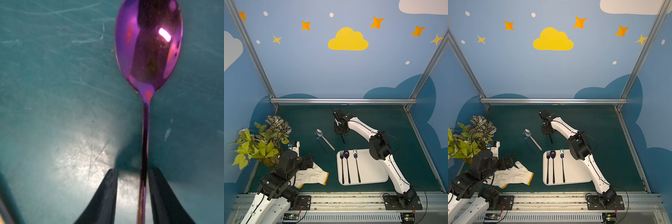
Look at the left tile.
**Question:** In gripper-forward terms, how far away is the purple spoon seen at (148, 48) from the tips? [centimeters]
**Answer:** 2.3 centimeters

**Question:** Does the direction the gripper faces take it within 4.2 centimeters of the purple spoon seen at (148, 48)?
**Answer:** nope

